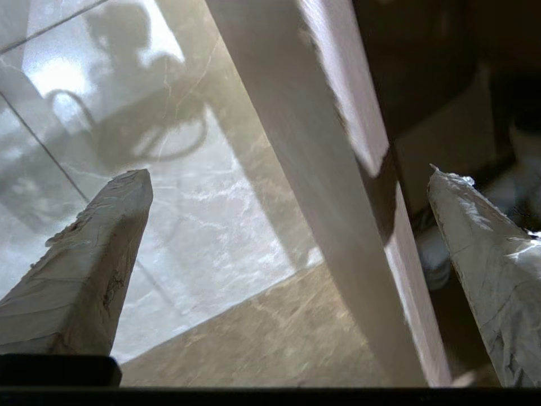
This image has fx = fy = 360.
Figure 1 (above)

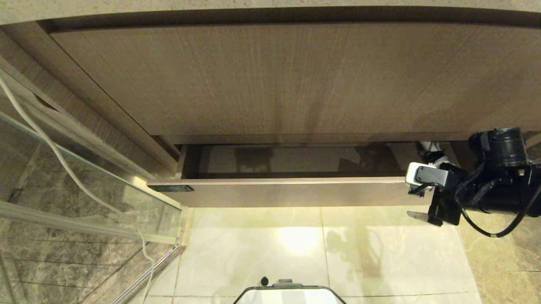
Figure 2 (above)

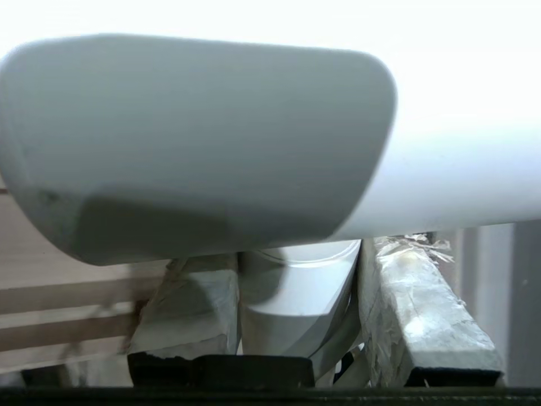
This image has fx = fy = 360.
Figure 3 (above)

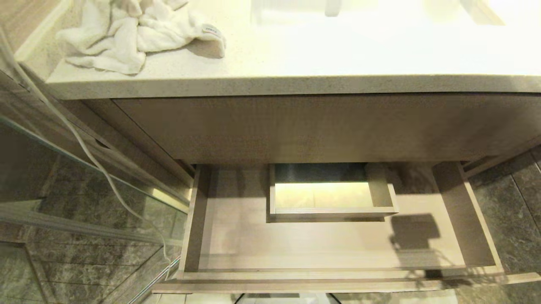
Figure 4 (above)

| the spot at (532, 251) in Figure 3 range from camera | 44 cm. |
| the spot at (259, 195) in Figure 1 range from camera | 65 cm. |
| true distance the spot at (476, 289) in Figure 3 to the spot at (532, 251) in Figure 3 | 8 cm. |
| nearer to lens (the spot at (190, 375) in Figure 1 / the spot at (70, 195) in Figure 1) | The spot at (70, 195) in Figure 1. |
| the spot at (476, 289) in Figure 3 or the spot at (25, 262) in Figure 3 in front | The spot at (476, 289) in Figure 3. |
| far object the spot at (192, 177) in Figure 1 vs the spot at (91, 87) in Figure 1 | The spot at (192, 177) in Figure 1. |
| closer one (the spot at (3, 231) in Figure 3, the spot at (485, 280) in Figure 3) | The spot at (485, 280) in Figure 3. |
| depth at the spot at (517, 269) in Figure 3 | 45 cm. |
